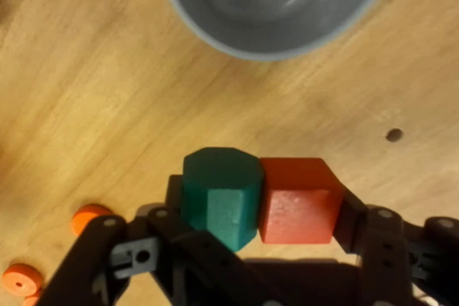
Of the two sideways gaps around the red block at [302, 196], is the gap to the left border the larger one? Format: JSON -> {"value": "yes"}
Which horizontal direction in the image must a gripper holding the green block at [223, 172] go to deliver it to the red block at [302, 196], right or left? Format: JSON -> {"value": "right"}
